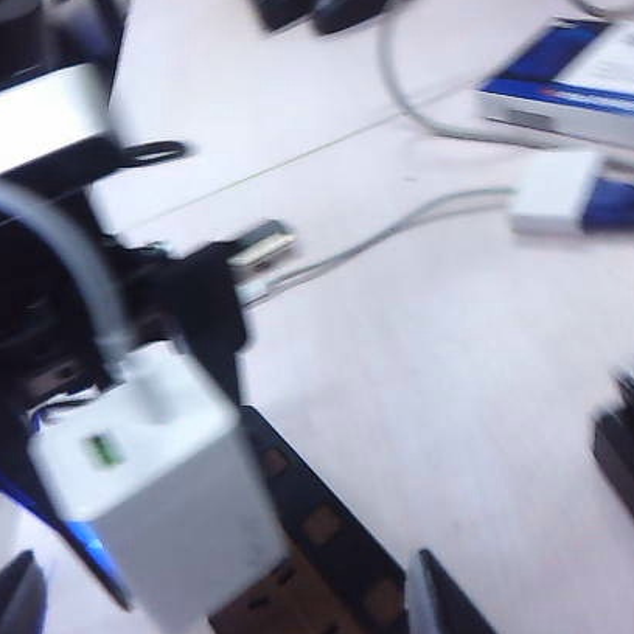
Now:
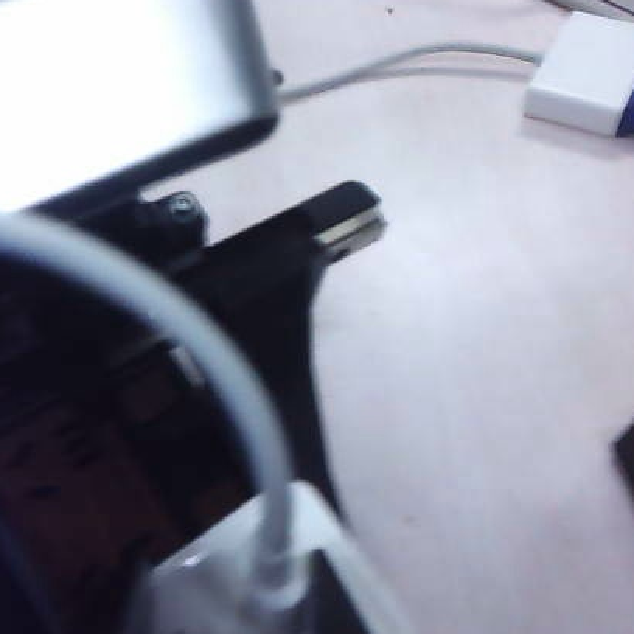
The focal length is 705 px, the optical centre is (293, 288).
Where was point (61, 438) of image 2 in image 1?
moved
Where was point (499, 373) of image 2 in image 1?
[510, 413]
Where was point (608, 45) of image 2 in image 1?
[564, 170]
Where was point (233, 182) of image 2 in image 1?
[315, 320]
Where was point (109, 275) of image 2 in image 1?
moved
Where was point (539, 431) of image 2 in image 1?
[541, 446]
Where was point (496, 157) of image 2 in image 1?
[496, 265]
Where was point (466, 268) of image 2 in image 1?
[481, 345]
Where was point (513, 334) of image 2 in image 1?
[518, 385]
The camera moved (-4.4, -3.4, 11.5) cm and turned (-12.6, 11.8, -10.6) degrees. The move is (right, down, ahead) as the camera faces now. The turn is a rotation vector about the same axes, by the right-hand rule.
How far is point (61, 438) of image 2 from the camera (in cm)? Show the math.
Same point in image 1: it moved, so can't triangulate
Estimated depth ≈ 14.5 cm
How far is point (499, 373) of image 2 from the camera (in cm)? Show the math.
Same point in image 1: (510, 413)
Lens distortion: small
Without the rotation = (510, 413) rotated by (12.6, -11.8, 10.6) degrees = (345, 278)
Shift in x = 345 - 499 = -154 px
Pixels from centre = 345 - 293 = 52 px
Depth = (focal length * move right - pixels from centre * move ahead) / shift = (705 * (-4.4) - 52 * 11.5) / (-154) = (-3102 - 598) / (-154) = -3700 / (-154) = 24.0 cm
